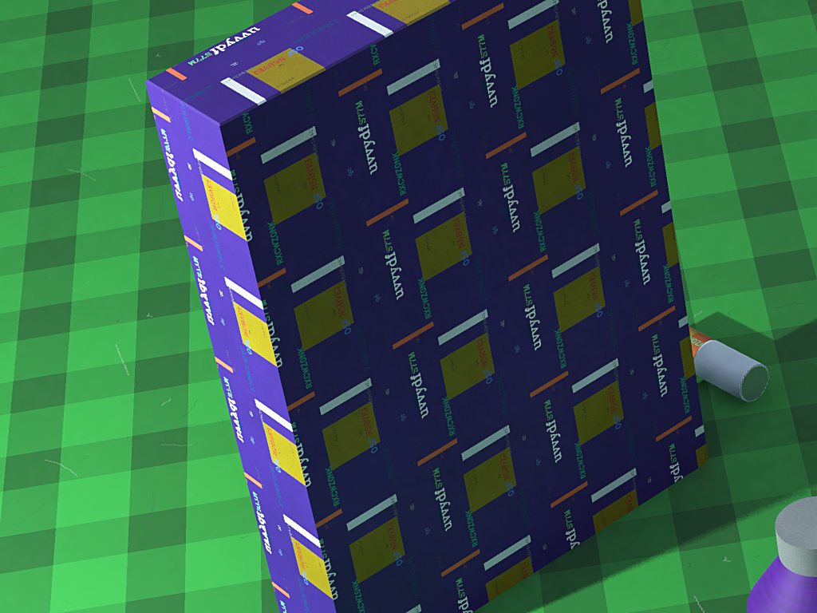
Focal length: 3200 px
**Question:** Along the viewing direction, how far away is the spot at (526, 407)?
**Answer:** 1.31 m.

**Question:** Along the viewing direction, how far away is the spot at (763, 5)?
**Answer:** 1.70 m.

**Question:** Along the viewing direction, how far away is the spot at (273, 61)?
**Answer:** 1.19 m.

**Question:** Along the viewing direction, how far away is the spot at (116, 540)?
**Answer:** 1.42 m.

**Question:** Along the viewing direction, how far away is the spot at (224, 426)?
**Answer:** 1.48 m.

